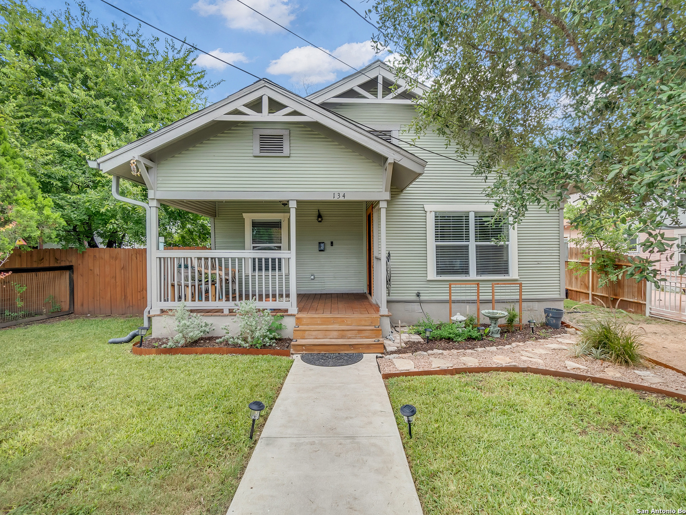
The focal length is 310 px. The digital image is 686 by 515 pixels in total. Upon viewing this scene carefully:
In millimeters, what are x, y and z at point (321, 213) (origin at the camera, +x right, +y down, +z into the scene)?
(-578, -1201, 8568)

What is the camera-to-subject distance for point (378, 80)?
7560mm

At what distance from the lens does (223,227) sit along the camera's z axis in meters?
8.56

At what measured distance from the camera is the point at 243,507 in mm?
2203

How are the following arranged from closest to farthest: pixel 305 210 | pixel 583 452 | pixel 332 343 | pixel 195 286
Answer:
pixel 583 452
pixel 332 343
pixel 195 286
pixel 305 210

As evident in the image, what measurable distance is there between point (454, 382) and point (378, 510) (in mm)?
2370

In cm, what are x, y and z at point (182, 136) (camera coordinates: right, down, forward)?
(-304, -230, 603)

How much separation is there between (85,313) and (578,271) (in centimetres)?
1562

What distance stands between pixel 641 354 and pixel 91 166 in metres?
10.1

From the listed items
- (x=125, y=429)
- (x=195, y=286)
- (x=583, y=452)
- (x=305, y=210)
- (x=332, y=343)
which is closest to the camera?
(x=583, y=452)

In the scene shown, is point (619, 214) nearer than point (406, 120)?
Yes

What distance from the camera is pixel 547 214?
291 inches

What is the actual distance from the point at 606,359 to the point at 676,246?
2.92 meters

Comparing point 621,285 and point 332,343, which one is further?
point 621,285

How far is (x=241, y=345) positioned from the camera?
5673 mm

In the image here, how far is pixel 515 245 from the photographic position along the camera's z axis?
7392 mm

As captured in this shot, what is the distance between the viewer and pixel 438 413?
336 cm

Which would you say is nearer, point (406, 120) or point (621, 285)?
point (406, 120)

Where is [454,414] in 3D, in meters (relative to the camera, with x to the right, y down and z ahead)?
(1.22, 1.71, 3.33)

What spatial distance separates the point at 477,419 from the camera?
3226 millimetres

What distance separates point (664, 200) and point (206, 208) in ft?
27.6

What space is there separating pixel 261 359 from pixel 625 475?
459 cm

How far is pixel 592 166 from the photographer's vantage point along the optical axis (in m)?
3.27
